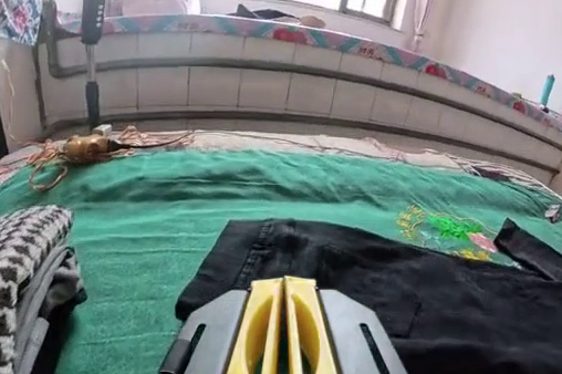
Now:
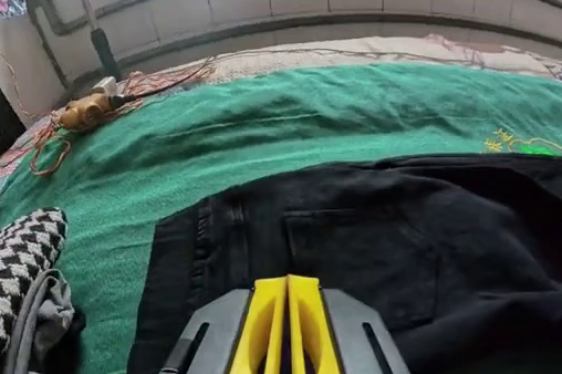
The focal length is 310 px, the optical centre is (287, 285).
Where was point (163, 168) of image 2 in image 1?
[150, 204]
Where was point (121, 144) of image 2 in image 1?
[115, 180]
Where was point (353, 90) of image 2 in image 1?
[304, 170]
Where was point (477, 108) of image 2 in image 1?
[395, 191]
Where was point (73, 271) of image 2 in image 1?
hidden
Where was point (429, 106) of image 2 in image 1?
[360, 187]
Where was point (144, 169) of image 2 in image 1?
[133, 203]
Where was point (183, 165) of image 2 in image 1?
[169, 205]
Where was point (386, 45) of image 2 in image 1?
[330, 142]
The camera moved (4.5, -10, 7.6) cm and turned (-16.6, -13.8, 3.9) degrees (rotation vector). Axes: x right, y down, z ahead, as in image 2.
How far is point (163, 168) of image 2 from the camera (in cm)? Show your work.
Match in image 1: (150, 204)
Lens distortion: too large to triangulate
Depth by eye ≈ 38.5 cm
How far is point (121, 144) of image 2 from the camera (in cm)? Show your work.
Match in image 1: (115, 180)
Lens distortion: too large to triangulate
Depth by eye ≈ 40.4 cm
